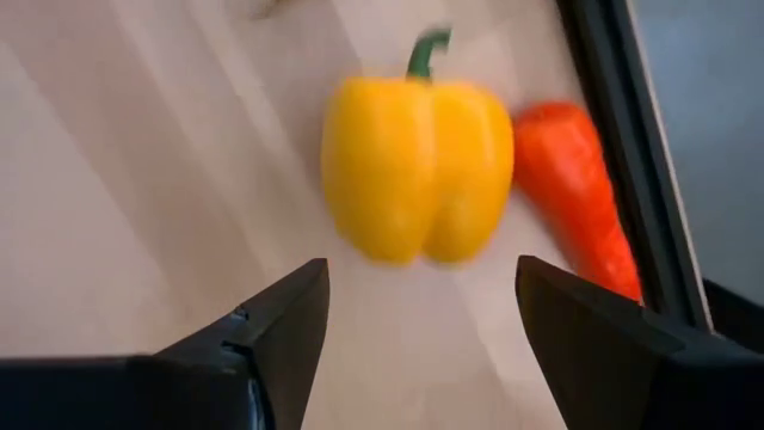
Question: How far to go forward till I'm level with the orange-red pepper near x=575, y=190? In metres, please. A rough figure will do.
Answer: 0.07 m

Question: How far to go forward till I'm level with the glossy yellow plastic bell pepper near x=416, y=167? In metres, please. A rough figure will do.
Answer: 0.03 m

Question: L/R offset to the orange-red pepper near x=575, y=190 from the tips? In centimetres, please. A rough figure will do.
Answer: right: 8 cm

